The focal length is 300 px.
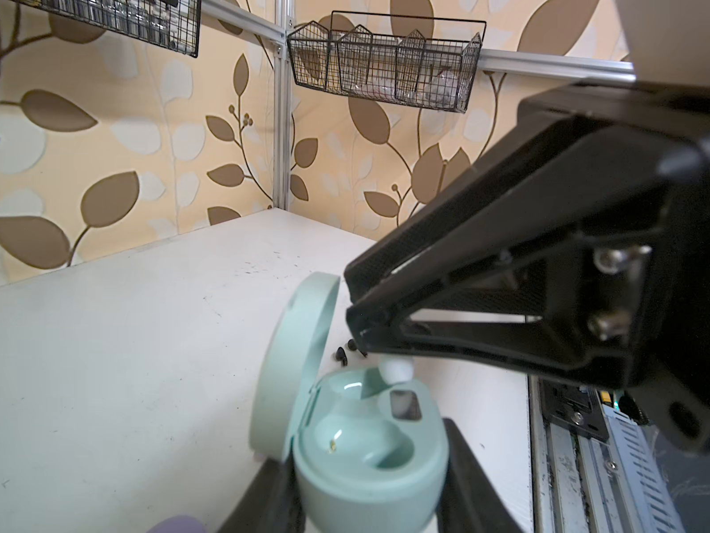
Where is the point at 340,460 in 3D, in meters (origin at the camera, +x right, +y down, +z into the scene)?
(-0.003, 0.040, 0.066)

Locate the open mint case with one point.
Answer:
(292,363)

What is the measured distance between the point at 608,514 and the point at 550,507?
0.173 feet

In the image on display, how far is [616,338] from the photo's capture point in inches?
2.77

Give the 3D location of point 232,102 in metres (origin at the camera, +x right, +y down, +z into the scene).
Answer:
(-0.287, -0.362, 0.717)

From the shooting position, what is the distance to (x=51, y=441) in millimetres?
276

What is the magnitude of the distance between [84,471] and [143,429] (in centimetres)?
4.4

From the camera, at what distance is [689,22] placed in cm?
5.9

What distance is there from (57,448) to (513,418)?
1.492ft

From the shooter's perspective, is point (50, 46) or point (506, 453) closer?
point (506, 453)

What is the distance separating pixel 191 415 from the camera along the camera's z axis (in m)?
0.309

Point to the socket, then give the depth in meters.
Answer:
(352, 391), 0.091 meters

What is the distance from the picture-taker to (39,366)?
13.44 inches

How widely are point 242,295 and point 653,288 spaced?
50.3 centimetres

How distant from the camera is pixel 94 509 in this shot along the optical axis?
0.236m

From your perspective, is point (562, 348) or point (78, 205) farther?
point (78, 205)

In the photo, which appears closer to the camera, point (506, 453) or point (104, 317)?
point (506, 453)

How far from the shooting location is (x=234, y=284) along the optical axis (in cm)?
52.1

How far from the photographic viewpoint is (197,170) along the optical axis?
0.691m
